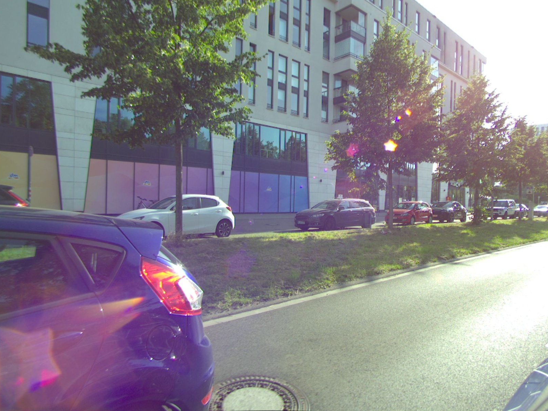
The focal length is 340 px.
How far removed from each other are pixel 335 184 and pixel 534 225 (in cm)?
1558

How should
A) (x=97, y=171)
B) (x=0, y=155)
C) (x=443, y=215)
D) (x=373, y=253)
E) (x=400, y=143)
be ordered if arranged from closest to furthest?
(x=373, y=253)
(x=400, y=143)
(x=0, y=155)
(x=97, y=171)
(x=443, y=215)

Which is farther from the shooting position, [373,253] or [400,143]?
[400,143]

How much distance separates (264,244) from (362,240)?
3650 mm

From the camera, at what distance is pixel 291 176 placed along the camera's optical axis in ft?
95.8

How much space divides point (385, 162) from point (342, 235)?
3611mm

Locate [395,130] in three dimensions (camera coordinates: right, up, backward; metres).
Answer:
(5.69, 3.37, -15.87)

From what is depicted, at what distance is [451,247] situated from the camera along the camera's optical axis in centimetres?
1058

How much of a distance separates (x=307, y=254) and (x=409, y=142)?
7295 mm

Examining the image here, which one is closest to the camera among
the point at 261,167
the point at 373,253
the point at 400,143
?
the point at 373,253

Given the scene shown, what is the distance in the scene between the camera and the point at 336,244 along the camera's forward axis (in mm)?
10466

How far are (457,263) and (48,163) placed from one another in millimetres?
19316

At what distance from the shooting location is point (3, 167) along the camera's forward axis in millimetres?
16715

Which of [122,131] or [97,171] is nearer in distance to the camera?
[122,131]

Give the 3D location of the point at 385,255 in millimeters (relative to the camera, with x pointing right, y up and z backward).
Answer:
(2890, -1243, -8852)

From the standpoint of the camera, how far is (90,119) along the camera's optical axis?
18950 mm

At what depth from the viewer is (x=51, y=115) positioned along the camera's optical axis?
1790cm

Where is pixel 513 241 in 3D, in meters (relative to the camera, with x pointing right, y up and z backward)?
(9.17, -1.35, -13.10)

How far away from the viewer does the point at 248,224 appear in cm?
1799

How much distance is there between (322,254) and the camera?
28.7ft

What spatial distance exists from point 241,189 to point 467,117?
16.0 m

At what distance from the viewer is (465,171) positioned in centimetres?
2414

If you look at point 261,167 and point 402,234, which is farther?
point 261,167
